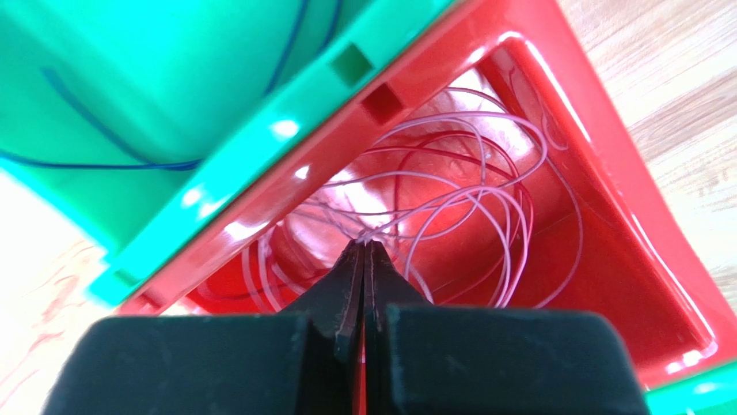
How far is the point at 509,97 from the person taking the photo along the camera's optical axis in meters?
0.14

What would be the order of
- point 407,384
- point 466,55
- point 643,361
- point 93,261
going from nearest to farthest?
point 407,384, point 466,55, point 643,361, point 93,261

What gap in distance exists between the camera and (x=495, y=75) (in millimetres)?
140

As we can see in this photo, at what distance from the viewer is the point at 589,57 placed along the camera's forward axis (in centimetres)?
13.9

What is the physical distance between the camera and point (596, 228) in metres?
0.14

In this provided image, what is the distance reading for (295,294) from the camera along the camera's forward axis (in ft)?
0.65

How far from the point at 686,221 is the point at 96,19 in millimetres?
267

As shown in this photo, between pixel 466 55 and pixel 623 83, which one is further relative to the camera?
pixel 623 83

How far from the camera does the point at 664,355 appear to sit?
4.11 inches

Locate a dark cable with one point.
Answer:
[105,165]

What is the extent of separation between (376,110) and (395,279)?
0.05 m

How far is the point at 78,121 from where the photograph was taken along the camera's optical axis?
0.517 feet

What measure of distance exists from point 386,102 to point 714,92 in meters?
0.15

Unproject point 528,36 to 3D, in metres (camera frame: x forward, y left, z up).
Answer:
(0.066, -0.030, 0.031)

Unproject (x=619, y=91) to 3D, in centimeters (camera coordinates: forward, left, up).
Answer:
(14.4, -10.1, 4.5)

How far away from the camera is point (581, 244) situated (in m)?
0.15

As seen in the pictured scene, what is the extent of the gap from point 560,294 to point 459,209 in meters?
0.05

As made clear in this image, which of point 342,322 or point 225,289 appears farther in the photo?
point 225,289
